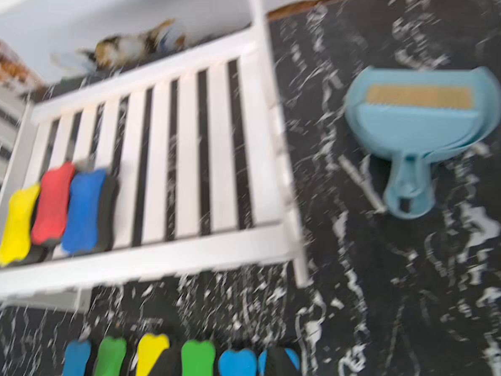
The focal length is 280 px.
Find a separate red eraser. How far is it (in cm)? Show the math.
Position in the image: (55, 187)
Edge pixels: (45, 243), (61, 166)
Size in pixels = sqrt((61 - 45)^2 + (243 - 166)^2) = 79 px
Physical size ≈ 6.9 cm
Distance from the camera = focal length * physical size / size in pixels = 280 * 6.9 / 79 = 24.5 cm
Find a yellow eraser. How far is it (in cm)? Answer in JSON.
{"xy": [15, 245], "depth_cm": 25.5}
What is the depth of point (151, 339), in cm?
31.8
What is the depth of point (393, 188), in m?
0.279
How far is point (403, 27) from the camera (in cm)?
38.7
